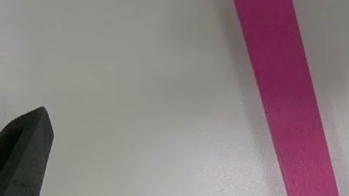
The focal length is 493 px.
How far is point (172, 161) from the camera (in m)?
0.183
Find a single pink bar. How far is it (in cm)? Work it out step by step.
Pixel: (270, 50)
Endpoints: (247, 54), (302, 39)
Span in pixels = √((302 - 247)² + (54 - 39)²) = 57 px
Physical span ≈ 1.9 cm
Depth = focal length × physical span / span in pixels = 493 × 1.9 / 57 = 16.4 cm
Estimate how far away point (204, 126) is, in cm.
17.8
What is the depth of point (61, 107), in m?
0.173
